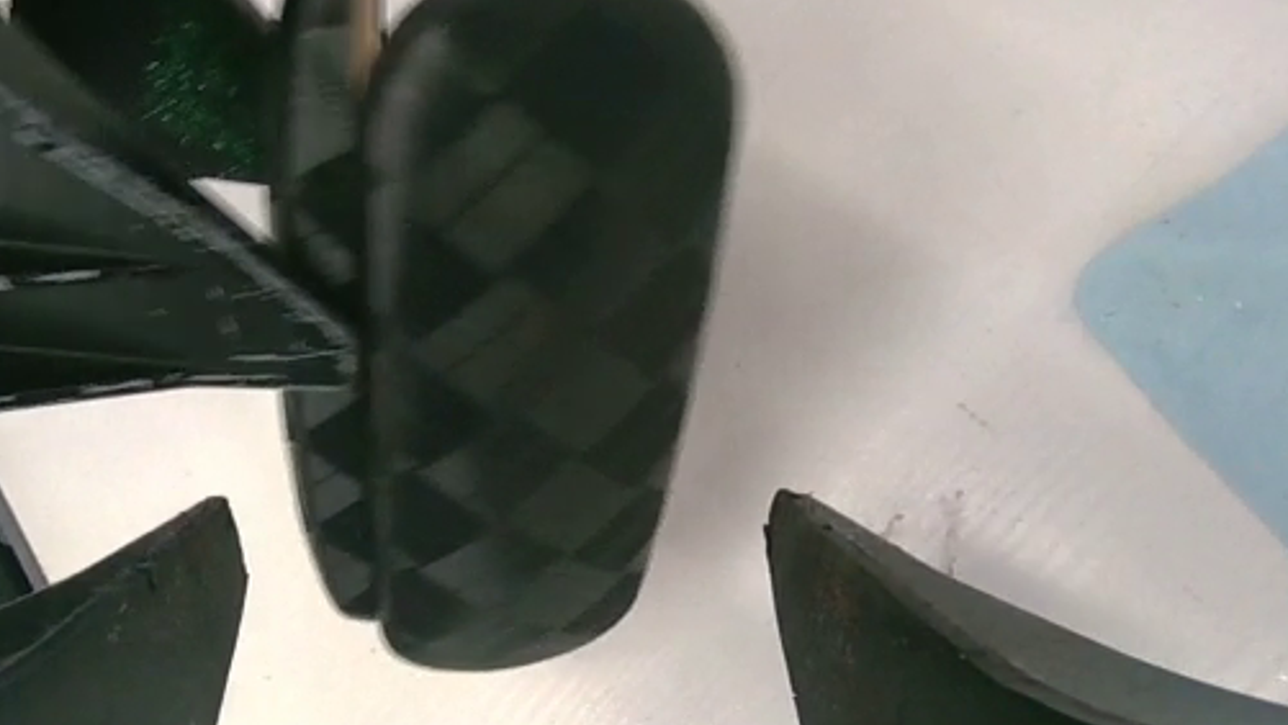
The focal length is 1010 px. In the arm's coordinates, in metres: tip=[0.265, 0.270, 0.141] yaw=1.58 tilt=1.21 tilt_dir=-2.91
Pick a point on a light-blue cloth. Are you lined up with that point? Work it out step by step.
Light-blue cloth: pixel (1214, 299)
Going straight down, the gripper lands at: (767, 584)
Gap right in the picture ≈ 0.105 m
Gap up in the picture ≈ 0.056 m
Picture right, in the arm's axes = (cos(yaw), sin(yaw)) = (cos(1.58), sin(1.58)) = (-0.009, 1.000)
Picture up, in the arm's axes = (-sin(yaw), cos(yaw)) = (-1.000, -0.009)
Move = gap right × picture right + gap up × picture up = 0.105 × (-0.009, 1.000) + 0.056 × (-1.000, -0.009) = (-0.057, 0.104) m
Goal = tip + move = (0.265, 0.270) + (-0.057, 0.104) = (0.208, 0.374) m
Distance to move = √((-0.057)² + 0.104²) = 0.119 m
Lined up (within 0.02 m)? 0.119 ≥ 0.02, so no
